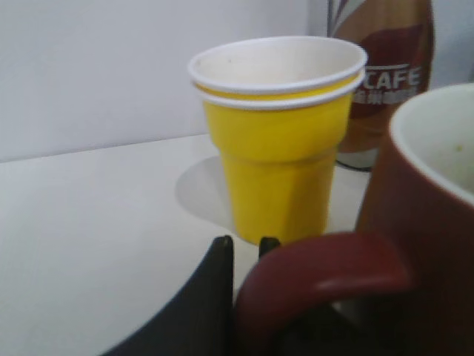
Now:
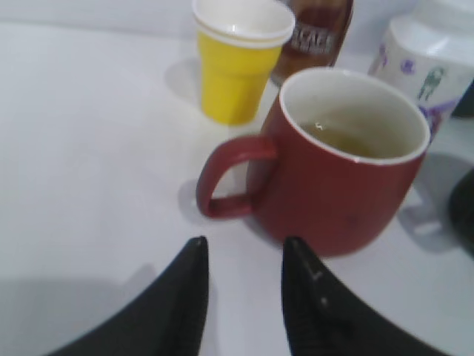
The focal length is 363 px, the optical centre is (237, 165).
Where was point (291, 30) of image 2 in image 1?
[363, 65]
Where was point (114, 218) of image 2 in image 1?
out of view
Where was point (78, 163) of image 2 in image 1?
out of view
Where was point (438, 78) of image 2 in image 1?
out of view
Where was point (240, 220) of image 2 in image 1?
out of view
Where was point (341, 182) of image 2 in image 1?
out of view
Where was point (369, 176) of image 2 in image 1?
out of view
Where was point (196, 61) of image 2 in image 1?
[216, 160]
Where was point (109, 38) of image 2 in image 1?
[99, 158]
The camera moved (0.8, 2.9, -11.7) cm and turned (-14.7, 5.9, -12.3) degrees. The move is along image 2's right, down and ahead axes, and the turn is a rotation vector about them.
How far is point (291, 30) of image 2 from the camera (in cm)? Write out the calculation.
Same point in image 1: (363, 65)
Lens distortion: small
Without the rotation = (363, 65) rotated by (14.7, -5.9, 12.3) degrees = (363, -10)
Parallax in x = 363 − 291 = 72 px
Pixels from centre = 363 − 237 = 126 px
Depth = (focal length × move right − pixels from centre × move ahead) ÷ parallax = (363 × 0.8 − 126 × (-11.7)) ÷ 72 = (290.4 − (-1474.2)) ÷ 72 = 1764.6 ÷ 72 = 24.5 cm
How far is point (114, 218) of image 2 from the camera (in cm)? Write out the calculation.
Same point in image 1: out of view, so can't triangulate
Estimated depth ≈ 21.7 cm
